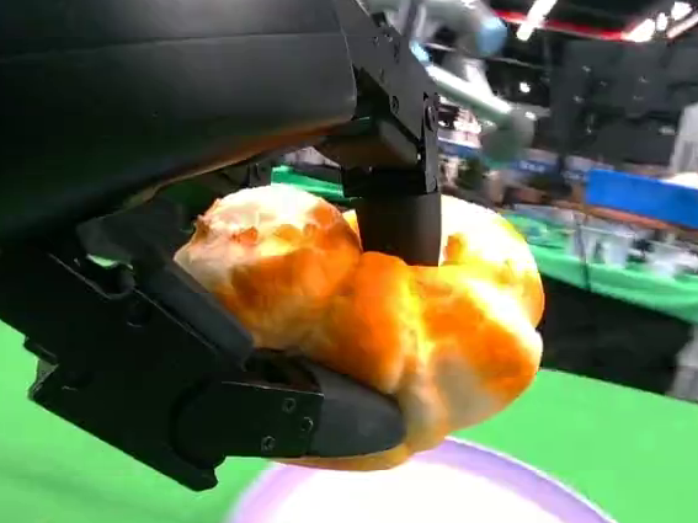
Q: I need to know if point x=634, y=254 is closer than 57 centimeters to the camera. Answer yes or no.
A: No.
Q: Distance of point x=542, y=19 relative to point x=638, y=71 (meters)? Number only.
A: 2.651
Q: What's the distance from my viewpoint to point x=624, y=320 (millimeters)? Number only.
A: 833
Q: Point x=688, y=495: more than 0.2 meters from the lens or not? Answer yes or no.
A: Yes.
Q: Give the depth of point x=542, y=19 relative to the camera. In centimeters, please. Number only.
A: 434.7
